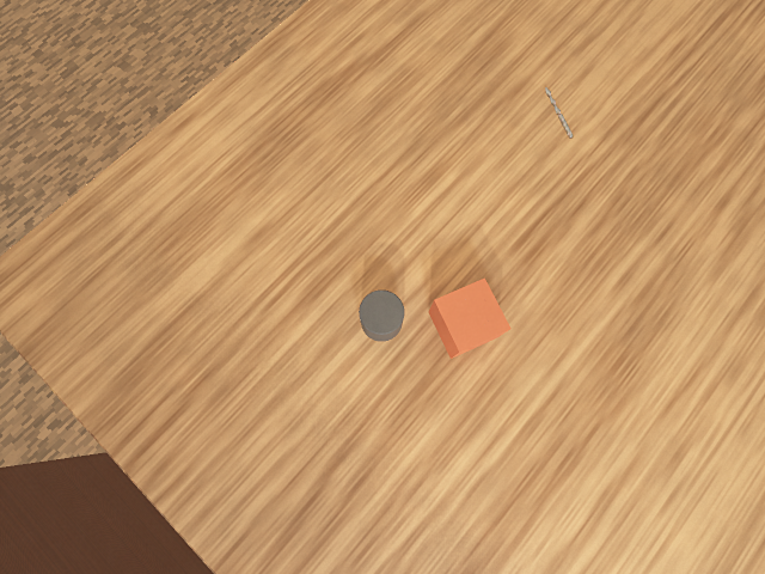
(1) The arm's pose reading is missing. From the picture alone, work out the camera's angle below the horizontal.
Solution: 74 deg
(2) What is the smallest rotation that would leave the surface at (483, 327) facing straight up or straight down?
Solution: 0 deg
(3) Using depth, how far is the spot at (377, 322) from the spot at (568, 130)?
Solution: 26 cm
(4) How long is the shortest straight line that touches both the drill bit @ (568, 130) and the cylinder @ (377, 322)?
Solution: 23 cm
